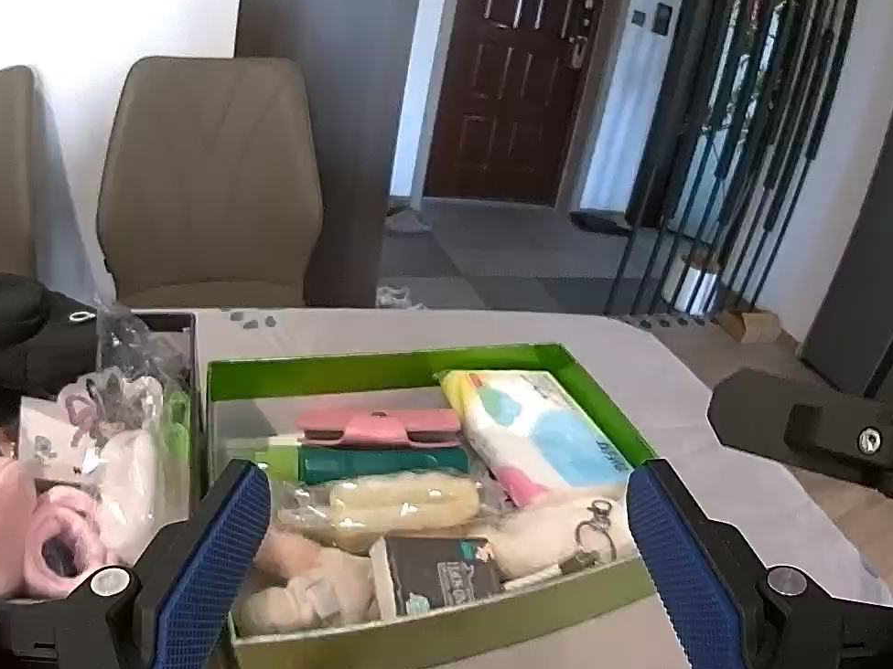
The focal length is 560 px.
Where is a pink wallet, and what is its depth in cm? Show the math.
Position in the image: (326, 427)
Edge pixels: (300, 428), (460, 428)
Size in the image = 460 − 300 = 160 px
Physical size ≈ 9.6 cm
Distance from the camera = focal length × physical size ÷ size in the image = 560 × 9.6 ÷ 160 = 33.6 cm
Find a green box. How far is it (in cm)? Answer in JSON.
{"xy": [371, 650], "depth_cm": 22.2}
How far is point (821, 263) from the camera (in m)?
2.075
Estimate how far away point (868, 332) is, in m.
1.823
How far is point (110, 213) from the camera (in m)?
0.894
